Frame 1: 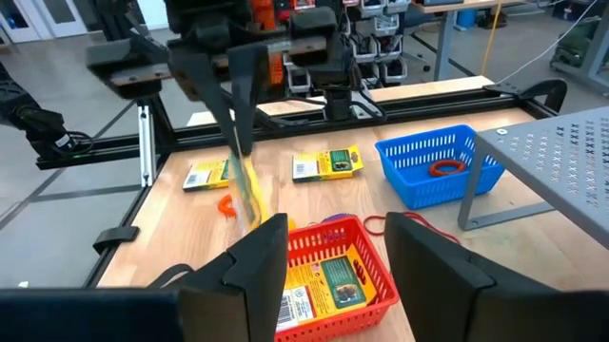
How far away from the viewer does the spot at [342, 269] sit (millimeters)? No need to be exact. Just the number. 349
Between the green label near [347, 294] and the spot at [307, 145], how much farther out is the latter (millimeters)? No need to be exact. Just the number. 278
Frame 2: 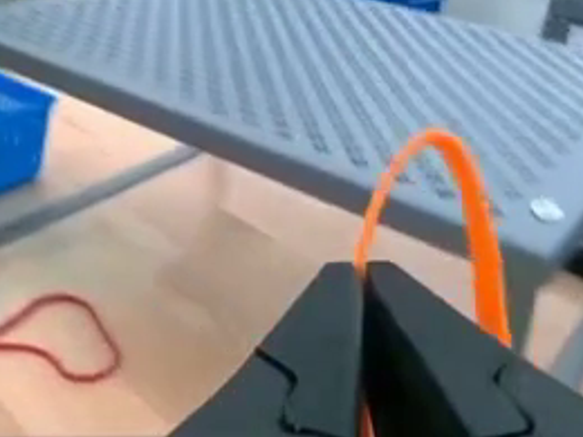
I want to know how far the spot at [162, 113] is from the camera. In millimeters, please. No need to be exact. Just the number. 279
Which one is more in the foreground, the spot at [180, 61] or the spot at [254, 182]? spot at [180, 61]
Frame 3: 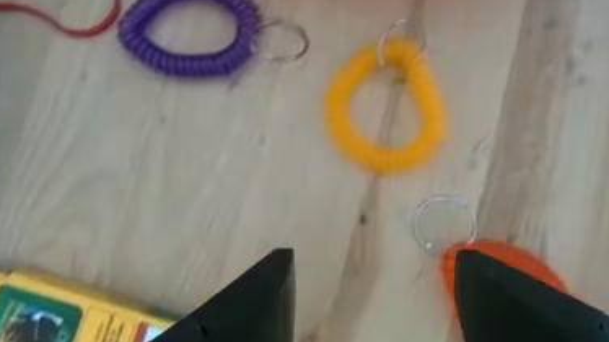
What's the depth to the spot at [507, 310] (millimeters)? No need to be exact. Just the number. 80
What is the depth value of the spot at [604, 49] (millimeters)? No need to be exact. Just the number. 221
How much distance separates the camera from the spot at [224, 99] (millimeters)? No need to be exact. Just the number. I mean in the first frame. 232
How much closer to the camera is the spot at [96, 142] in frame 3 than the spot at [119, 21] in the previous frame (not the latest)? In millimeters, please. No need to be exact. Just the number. 159
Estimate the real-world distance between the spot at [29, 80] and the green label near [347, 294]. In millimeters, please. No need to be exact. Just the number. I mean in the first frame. 5266
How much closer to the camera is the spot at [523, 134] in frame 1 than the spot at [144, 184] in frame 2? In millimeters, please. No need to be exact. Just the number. 202
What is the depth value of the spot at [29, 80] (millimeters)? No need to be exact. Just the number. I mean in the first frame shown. 3924
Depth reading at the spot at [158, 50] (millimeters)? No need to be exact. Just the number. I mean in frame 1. 241
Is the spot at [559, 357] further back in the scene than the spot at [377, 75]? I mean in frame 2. Yes.
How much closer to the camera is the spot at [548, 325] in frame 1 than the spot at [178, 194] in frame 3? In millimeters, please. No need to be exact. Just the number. 171
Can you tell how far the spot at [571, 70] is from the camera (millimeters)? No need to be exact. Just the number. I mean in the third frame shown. 220
